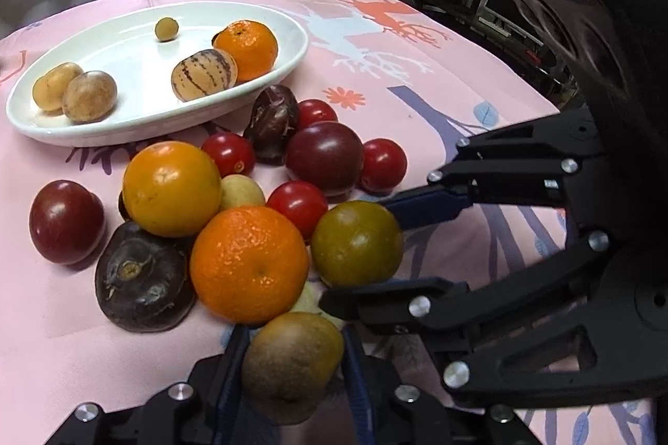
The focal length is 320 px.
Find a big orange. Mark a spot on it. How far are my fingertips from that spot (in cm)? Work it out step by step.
Where the fingertips would meet: at (293, 334), depth ~ 13.1 cm
Big orange: at (248, 260), depth ~ 10.5 cm
Forward = object depth - fingertip depth = 10.5 - 13.1 = -2.6 cm
Right of the fingertips ~ -1.5 cm
Down from the fingertips ~ -3.2 cm
Distance = sqrt(forward**2 + right**2 + down**2) = sqrt((-2.6)**2 + (-1.5)**2 + (-3.2)**2) = 4.4 cm
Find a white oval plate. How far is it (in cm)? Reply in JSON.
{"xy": [121, 46], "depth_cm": 24.4}
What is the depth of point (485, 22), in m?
0.828
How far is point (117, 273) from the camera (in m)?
0.114
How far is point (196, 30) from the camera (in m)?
0.270
